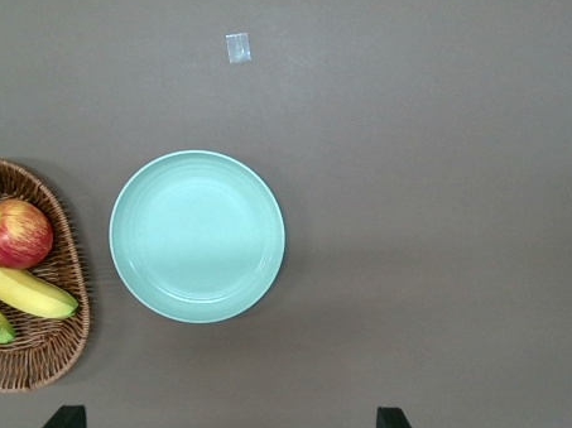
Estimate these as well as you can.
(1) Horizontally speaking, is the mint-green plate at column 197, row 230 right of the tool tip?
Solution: nope
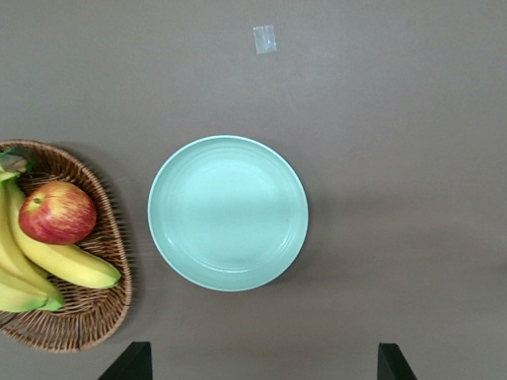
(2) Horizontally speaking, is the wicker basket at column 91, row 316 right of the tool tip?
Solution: nope
